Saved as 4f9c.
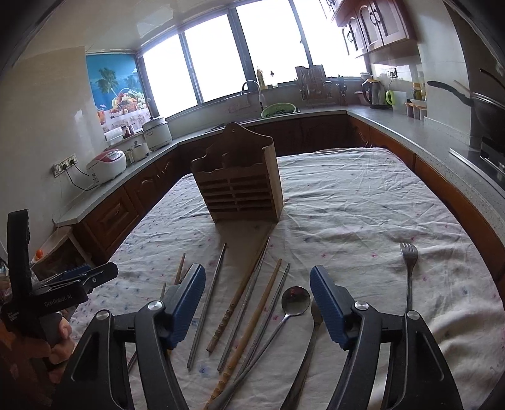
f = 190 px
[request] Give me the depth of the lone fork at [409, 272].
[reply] about 193 mm
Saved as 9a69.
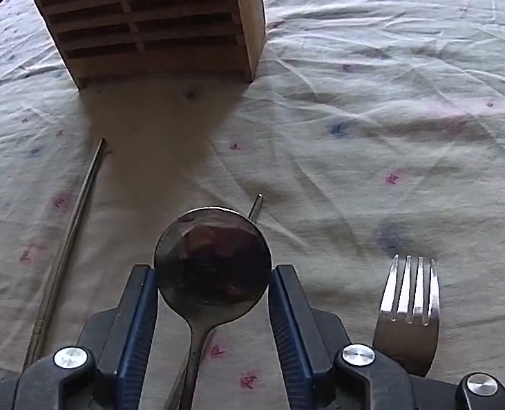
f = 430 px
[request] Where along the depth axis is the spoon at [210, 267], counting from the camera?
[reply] about 118 mm
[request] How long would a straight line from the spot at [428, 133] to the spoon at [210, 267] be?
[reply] about 155 mm
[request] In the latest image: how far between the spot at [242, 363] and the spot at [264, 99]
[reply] about 159 mm
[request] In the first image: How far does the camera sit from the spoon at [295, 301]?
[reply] about 209 mm
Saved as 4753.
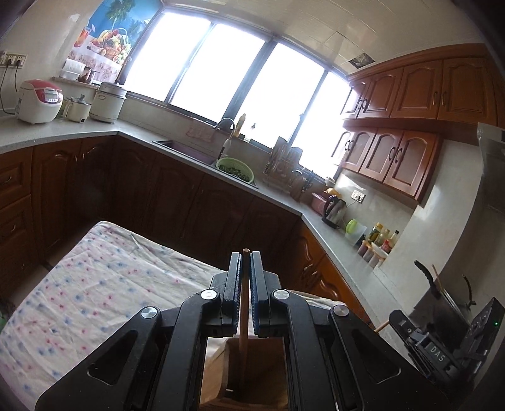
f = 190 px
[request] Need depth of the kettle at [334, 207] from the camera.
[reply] about 1403 mm
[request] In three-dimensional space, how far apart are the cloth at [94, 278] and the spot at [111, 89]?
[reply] about 1430 mm
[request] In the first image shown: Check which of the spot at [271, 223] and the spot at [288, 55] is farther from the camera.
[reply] the spot at [288, 55]
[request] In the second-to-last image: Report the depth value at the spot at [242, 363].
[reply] about 156 mm
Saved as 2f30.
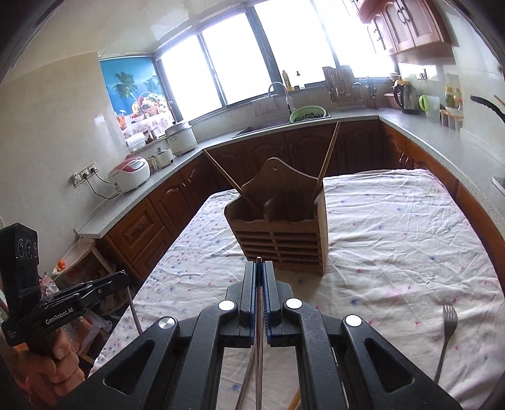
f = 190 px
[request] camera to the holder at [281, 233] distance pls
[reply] about 287 mm
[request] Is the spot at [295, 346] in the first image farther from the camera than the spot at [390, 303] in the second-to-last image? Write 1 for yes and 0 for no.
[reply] 0
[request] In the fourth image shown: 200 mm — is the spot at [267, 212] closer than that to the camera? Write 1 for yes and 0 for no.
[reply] 0
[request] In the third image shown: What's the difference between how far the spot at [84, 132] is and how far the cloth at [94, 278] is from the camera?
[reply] about 491 mm
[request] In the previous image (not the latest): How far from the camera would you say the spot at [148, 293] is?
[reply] about 305 mm
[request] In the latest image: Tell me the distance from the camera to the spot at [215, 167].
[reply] about 1673 mm
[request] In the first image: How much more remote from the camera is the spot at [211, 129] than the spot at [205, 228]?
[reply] about 1155 mm
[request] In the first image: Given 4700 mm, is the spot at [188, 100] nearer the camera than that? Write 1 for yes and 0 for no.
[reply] 1
